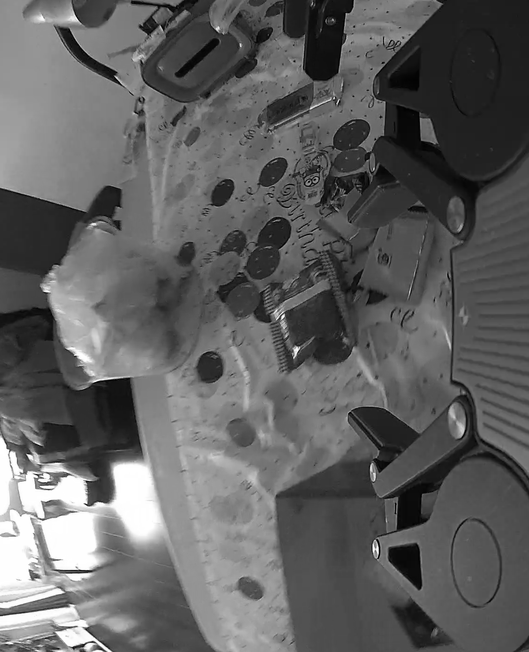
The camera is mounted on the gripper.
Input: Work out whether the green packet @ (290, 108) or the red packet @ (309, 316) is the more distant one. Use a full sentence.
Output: Between the green packet @ (290, 108) and the red packet @ (309, 316), the object deeper in the scene is the green packet.
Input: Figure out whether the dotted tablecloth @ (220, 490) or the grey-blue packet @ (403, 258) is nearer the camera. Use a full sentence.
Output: In the comparison between the grey-blue packet @ (403, 258) and the dotted tablecloth @ (220, 490), the closer to the camera is the grey-blue packet.
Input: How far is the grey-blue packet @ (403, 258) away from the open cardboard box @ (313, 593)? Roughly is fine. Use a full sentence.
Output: The segment joining the grey-blue packet @ (403, 258) and the open cardboard box @ (313, 593) has a length of 13 inches.
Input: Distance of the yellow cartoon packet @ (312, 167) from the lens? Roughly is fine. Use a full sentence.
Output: The yellow cartoon packet @ (312, 167) appears at a camera distance of 15 inches.
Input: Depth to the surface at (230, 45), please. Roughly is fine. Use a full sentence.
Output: The surface at (230, 45) has a depth from the camera of 17 inches.
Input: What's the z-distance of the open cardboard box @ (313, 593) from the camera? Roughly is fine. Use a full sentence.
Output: Looking through the camera, the open cardboard box @ (313, 593) is about 10 inches away.
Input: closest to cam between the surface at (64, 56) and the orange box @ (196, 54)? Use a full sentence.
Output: In this photo, of the surface at (64, 56) and the orange box @ (196, 54), the one closer to the camera is the orange box @ (196, 54).
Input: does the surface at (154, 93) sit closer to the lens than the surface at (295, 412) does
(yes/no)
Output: no
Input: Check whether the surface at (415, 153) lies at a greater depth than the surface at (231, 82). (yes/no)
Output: no
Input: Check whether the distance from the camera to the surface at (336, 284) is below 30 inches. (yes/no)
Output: yes
